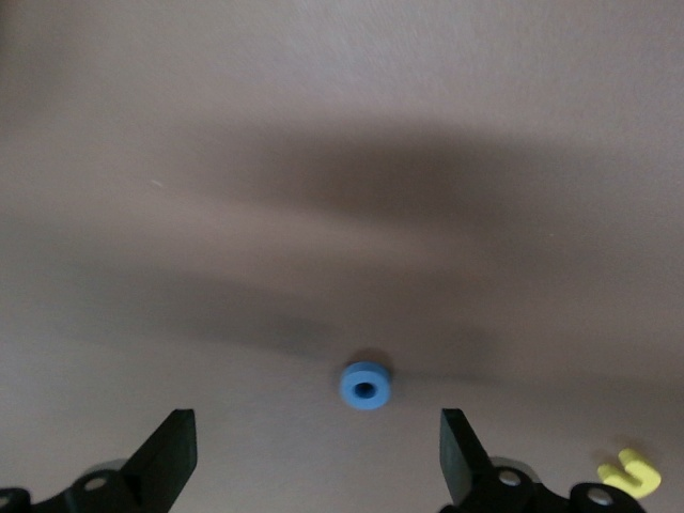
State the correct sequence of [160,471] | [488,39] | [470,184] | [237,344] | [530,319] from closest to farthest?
[160,471] < [488,39] < [470,184] < [530,319] < [237,344]

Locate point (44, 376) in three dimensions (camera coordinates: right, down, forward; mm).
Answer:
(-167, 64, 228)

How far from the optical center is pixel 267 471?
0.243 m

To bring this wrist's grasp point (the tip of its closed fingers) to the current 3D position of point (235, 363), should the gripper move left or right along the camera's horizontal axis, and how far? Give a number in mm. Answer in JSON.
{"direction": "left", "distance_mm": 46}

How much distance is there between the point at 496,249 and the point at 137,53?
16.2cm

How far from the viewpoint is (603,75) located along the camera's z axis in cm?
14.4

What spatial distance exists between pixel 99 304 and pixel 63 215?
0.046m

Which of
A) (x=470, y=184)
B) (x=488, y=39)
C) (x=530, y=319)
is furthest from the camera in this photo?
(x=530, y=319)

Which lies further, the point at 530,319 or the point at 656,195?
the point at 530,319

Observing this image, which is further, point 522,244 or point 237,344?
point 237,344

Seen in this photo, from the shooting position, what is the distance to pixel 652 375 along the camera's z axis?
193 millimetres

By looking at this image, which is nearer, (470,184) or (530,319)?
(470,184)

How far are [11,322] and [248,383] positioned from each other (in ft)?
0.419

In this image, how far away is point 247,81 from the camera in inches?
6.15

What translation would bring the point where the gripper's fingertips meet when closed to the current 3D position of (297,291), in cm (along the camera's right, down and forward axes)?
(-1.2, -4.8, 2.7)

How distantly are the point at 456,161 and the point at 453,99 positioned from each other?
0.075ft

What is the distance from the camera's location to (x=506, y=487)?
10.0 cm

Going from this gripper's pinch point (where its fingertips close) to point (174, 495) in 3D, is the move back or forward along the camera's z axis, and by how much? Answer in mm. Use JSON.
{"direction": "back", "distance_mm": 32}

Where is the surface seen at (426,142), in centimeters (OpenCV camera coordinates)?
(3.2, -4.6, 16.0)

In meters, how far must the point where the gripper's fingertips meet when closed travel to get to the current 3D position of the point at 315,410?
0.059

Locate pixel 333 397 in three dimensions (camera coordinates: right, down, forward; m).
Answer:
(-0.006, 0.071, 0.216)

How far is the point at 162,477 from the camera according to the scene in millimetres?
123

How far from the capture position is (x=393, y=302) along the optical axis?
19.0cm

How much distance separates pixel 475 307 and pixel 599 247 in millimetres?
56

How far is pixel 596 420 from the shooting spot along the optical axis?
0.207 m

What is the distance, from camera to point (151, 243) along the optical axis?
188mm

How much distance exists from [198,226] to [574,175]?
15.6 cm
